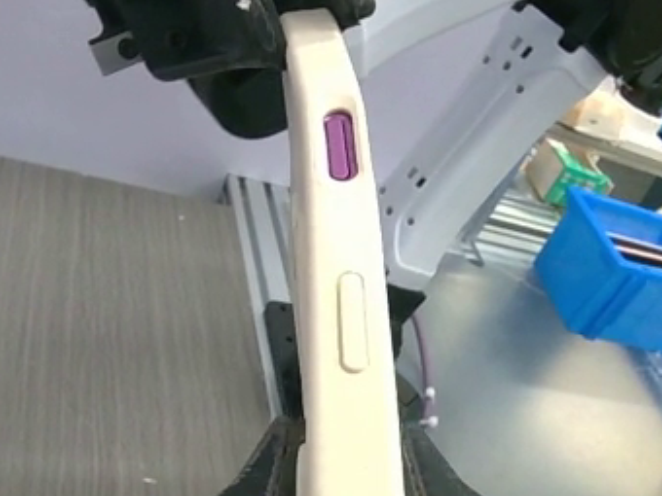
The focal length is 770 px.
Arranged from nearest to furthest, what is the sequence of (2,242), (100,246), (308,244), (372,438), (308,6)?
(372,438) → (308,244) → (308,6) → (2,242) → (100,246)

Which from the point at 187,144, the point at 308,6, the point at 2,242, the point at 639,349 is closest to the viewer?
the point at 308,6

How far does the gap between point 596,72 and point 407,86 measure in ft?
1.195

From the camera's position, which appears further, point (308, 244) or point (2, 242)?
point (2, 242)

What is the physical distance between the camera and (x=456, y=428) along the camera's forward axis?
66.4 centimetres

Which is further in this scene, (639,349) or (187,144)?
(639,349)

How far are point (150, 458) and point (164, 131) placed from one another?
0.383 meters

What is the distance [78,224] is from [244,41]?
56.0 cm

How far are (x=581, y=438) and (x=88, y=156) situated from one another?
1.845 ft

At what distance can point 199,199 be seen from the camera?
798 mm

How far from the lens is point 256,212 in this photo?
815mm

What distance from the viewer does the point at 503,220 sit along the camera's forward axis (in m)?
1.038

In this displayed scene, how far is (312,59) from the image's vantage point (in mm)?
151

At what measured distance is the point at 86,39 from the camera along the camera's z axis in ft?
2.379

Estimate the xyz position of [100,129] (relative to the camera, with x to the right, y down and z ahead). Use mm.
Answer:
(-225, -114, 778)

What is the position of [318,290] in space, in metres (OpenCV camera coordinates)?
(-0.002, 0.006, 0.109)

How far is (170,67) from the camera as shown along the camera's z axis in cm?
21.9

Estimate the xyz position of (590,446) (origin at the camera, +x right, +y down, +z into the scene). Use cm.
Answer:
(25.4, 19.3, 71.8)

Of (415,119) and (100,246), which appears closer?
(100,246)

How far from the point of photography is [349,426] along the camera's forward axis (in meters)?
0.092

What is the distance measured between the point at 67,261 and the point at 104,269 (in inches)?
1.17

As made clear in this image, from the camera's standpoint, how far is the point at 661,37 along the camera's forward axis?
1.523ft

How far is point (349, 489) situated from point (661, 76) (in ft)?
4.874
